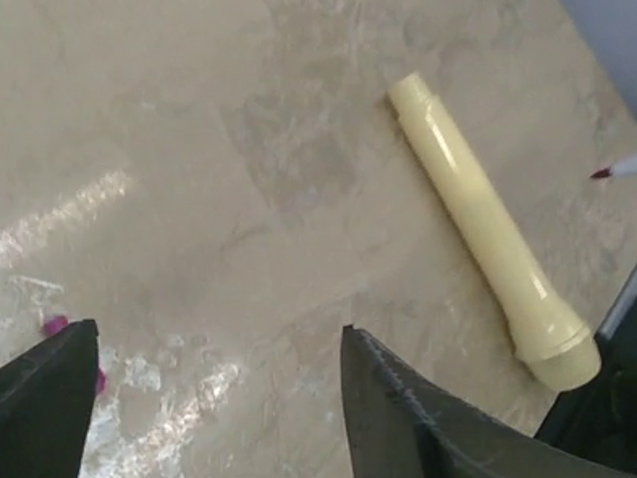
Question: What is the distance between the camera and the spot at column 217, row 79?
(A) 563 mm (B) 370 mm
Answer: B

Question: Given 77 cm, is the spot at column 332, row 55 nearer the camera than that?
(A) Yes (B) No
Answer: A

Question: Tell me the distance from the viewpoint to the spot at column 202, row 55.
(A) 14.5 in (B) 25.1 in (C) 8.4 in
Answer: A

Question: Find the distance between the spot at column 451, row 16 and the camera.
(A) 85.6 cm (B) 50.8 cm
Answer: B

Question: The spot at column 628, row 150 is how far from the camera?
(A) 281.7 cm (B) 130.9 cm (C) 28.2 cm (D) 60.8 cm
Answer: D

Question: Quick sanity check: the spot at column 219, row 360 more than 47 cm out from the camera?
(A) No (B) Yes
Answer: A

